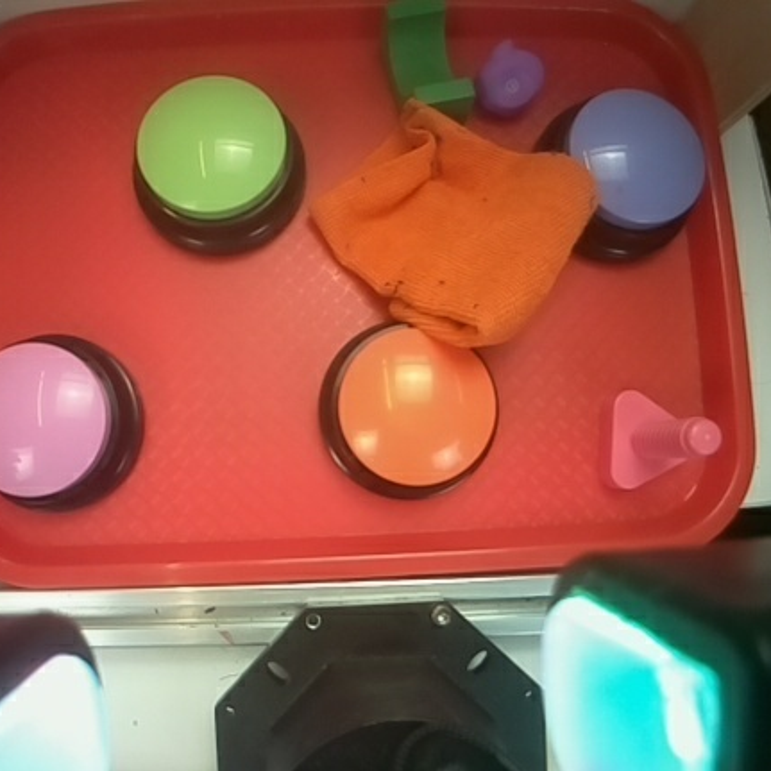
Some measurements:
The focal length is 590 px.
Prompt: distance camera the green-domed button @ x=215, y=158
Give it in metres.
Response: Roughly 0.269m.

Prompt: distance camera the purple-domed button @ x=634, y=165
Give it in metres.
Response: Roughly 0.270m.

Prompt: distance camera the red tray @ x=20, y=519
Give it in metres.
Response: Roughly 0.287m.

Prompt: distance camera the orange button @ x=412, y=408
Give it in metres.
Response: Roughly 0.263m.

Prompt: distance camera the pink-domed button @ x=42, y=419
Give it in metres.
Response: Roughly 0.258m.

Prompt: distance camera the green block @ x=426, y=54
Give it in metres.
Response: Roughly 0.287m.

